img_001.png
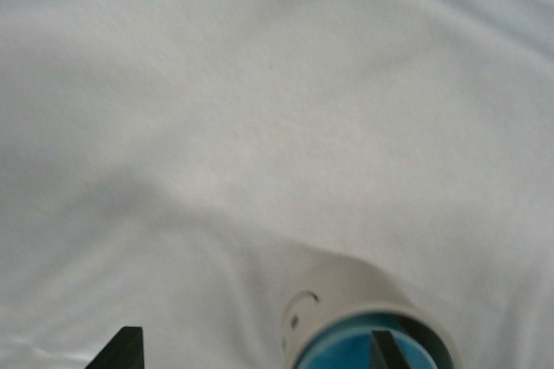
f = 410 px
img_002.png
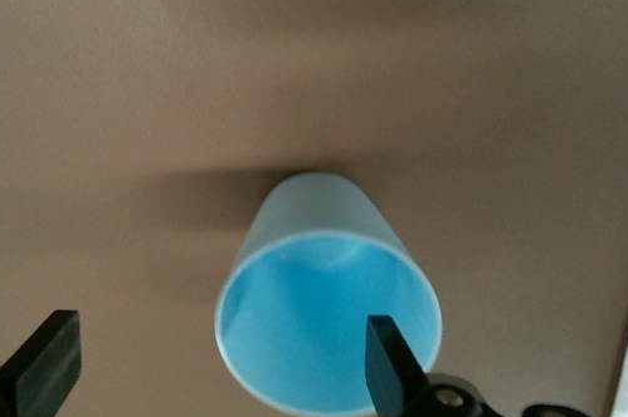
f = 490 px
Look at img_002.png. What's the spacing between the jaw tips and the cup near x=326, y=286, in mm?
Looks like 89 mm.

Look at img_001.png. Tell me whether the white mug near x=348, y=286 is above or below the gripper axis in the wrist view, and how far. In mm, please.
I'd say 5 mm up.

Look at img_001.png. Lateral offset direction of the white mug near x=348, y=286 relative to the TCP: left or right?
right

